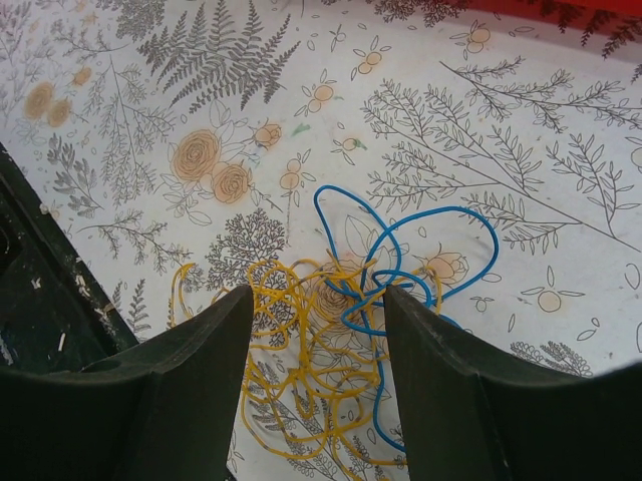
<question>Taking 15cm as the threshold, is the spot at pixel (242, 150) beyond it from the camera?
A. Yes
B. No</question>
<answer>A.</answer>
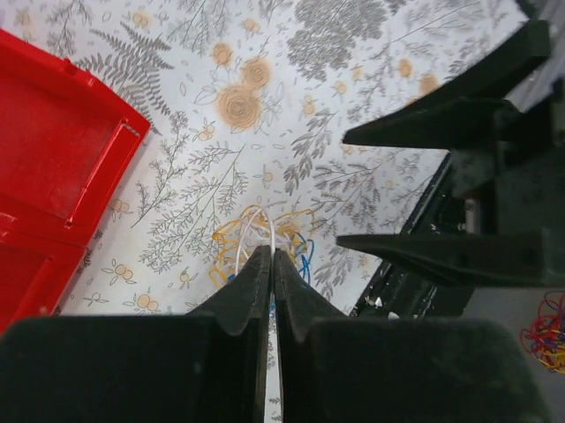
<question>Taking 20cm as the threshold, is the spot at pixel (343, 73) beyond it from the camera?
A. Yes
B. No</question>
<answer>A.</answer>
